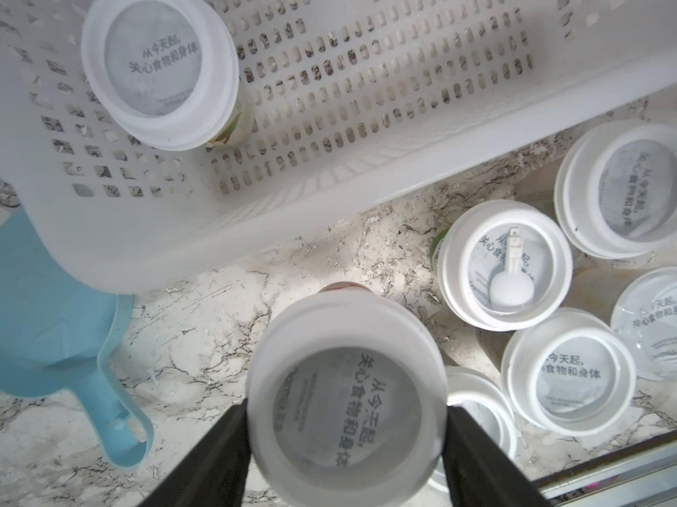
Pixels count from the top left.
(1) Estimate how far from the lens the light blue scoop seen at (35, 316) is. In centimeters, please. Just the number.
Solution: 23.5
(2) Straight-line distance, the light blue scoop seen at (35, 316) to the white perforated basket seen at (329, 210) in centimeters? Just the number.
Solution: 27.3
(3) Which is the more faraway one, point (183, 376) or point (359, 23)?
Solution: point (183, 376)
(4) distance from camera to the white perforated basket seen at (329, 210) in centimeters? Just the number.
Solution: 12.8
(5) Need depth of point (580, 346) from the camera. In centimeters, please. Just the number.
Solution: 15.6
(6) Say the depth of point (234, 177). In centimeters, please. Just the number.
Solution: 22.4
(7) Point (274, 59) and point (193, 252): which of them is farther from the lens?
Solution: point (274, 59)
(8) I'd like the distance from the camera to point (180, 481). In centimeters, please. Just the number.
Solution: 6.2
